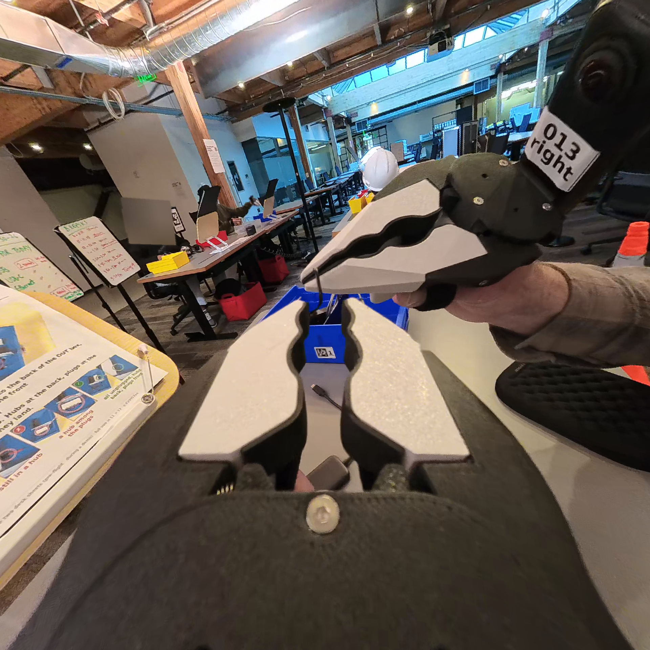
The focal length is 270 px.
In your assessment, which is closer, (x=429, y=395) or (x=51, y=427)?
(x=429, y=395)

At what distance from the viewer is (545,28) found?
4.913 metres

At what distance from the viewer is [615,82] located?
4.41 inches

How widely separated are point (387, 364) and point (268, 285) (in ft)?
12.299

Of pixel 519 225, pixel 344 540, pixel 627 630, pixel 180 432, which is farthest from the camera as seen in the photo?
pixel 627 630

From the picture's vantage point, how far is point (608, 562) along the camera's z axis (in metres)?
0.236

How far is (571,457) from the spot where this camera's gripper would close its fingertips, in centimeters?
36.6

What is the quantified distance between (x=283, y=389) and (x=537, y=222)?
0.572ft

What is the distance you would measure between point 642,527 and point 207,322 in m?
2.747

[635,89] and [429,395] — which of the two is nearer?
[429,395]

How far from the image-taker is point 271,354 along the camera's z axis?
9.1 cm

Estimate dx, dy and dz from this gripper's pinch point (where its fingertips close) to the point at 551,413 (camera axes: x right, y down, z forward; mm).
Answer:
(284, 122, 200)

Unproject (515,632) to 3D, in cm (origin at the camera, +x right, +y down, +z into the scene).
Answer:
(2.6, 4.2, 3.7)

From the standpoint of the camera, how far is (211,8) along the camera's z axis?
284.1 cm

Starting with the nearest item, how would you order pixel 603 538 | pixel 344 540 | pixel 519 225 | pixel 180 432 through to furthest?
pixel 344 540, pixel 180 432, pixel 519 225, pixel 603 538

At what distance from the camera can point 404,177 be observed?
17.2 centimetres

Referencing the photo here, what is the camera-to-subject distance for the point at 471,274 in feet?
0.481

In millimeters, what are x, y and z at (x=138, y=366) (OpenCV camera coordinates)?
(-233, 52, 342)

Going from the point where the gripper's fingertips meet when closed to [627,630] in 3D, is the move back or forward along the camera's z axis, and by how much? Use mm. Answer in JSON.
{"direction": "forward", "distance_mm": 62}

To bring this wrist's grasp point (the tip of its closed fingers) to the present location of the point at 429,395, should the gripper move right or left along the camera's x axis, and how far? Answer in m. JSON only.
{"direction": "right", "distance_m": 0.029}

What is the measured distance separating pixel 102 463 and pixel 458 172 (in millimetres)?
387

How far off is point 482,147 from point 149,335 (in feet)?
10.151

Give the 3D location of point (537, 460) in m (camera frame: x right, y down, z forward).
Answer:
(0.248, 0.158, 0.318)

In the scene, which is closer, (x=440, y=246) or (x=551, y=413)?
(x=440, y=246)

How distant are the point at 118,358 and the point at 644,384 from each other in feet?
2.154

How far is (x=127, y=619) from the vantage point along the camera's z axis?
0.126ft

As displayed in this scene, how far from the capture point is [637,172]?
1780mm
